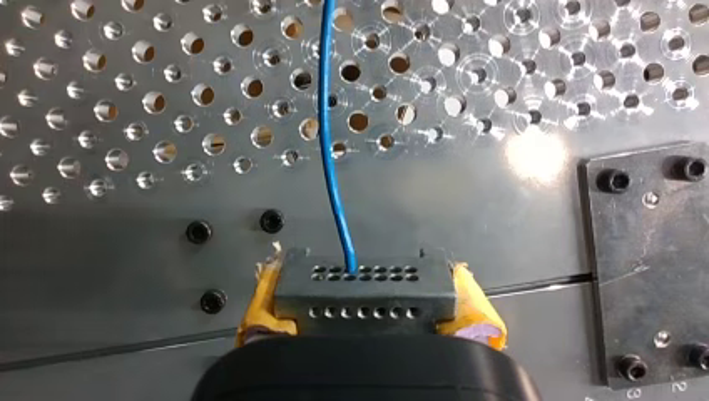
The range from the camera to the point at column 365, row 197 is 21 cm.
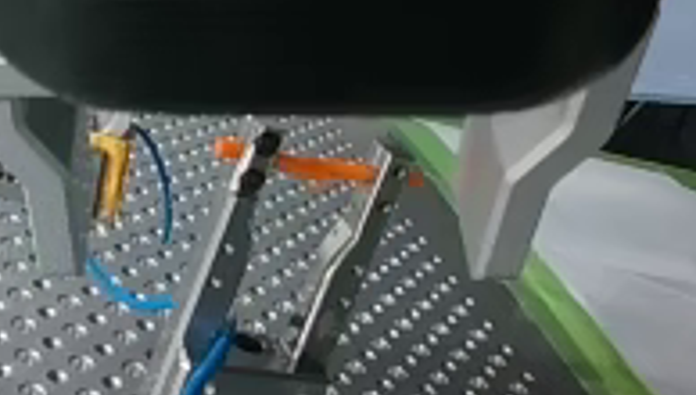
The range from the camera to the clip @ column 242, row 357 is 20 cm.
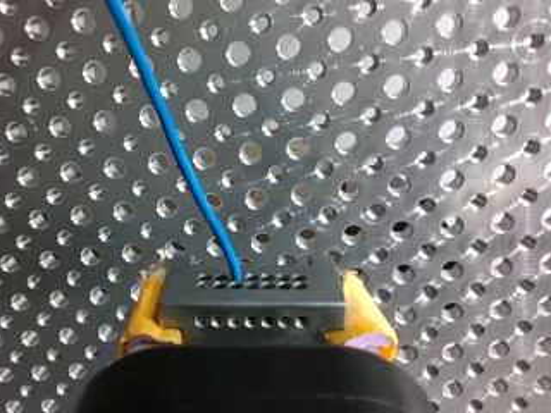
The range from the camera to the point at column 2, row 159 is 23 cm.
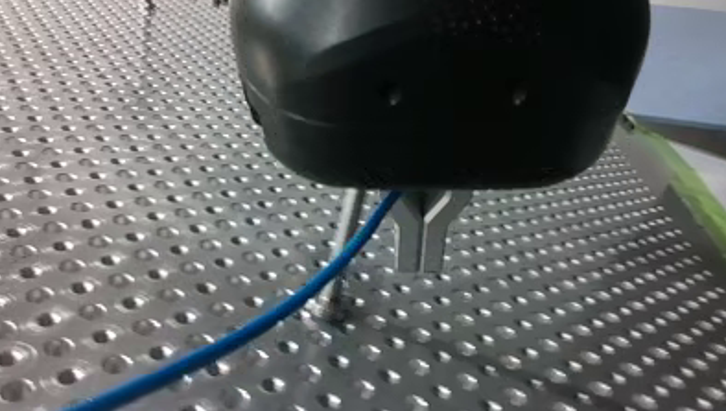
The range from the camera to the point at column 555, row 190 is 43 cm.
